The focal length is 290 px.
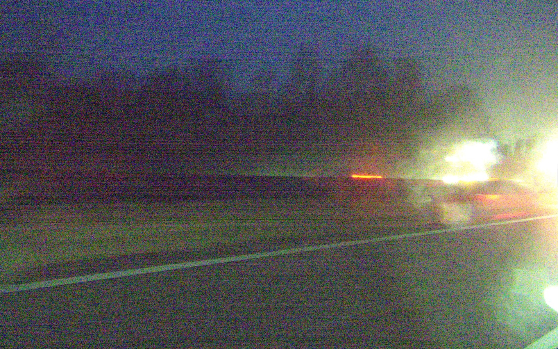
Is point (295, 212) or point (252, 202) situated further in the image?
point (295, 212)

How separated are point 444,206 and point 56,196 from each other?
39.3ft

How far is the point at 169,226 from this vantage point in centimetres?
587

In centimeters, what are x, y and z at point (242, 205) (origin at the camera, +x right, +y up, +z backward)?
(-91, -66, -676)

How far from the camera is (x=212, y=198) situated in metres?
6.39

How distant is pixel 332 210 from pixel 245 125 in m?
31.4

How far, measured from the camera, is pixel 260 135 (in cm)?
3932

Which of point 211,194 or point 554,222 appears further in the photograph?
point 554,222

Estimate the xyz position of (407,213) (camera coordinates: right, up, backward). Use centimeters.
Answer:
(429, -119, -973)

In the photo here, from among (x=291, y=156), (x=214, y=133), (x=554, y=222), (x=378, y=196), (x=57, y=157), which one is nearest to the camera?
(x=378, y=196)

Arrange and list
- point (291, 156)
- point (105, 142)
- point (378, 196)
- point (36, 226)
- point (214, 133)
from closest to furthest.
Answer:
point (36, 226), point (378, 196), point (105, 142), point (214, 133), point (291, 156)

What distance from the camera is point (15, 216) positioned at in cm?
469

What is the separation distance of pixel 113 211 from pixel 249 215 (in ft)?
9.17

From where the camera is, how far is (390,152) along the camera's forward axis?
196ft

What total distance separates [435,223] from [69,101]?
3157cm

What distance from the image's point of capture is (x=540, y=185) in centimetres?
1952

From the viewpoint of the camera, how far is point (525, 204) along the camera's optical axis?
14.6 m

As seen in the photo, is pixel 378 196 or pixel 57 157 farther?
pixel 57 157

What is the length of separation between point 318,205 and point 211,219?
9.76 feet

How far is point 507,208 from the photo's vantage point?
13.4 m

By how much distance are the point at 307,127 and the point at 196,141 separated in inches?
1456

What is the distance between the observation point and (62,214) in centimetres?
501

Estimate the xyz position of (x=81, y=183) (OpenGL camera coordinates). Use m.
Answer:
(-4.44, -0.14, -6.35)
